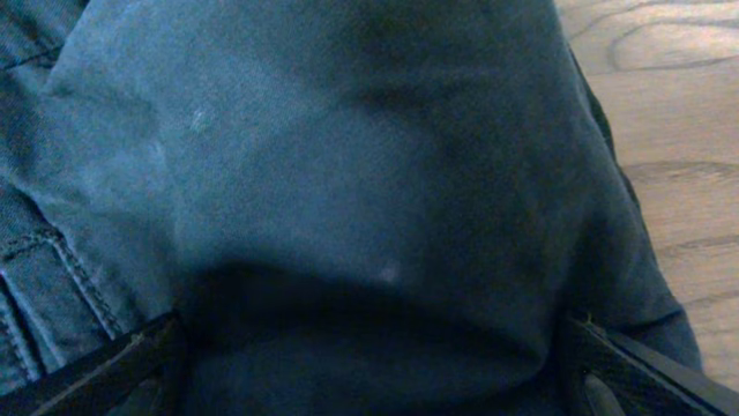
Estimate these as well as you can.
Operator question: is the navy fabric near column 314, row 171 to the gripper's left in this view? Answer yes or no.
Yes
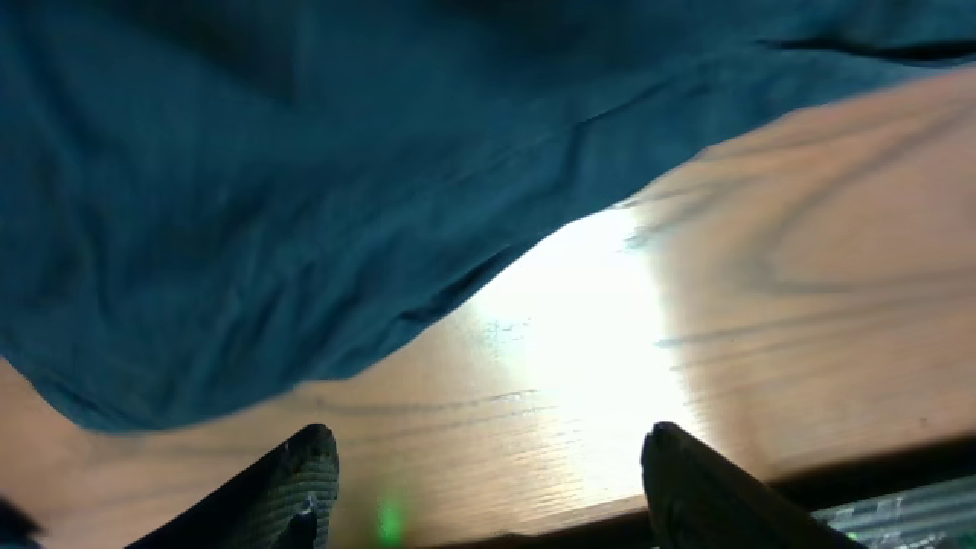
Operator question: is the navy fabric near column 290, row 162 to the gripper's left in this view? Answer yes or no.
Yes
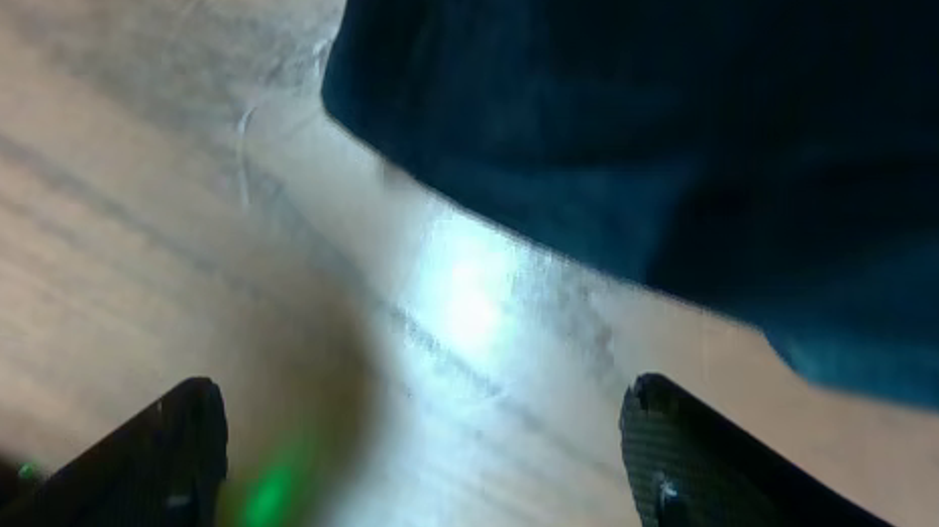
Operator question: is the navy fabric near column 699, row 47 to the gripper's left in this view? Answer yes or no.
No
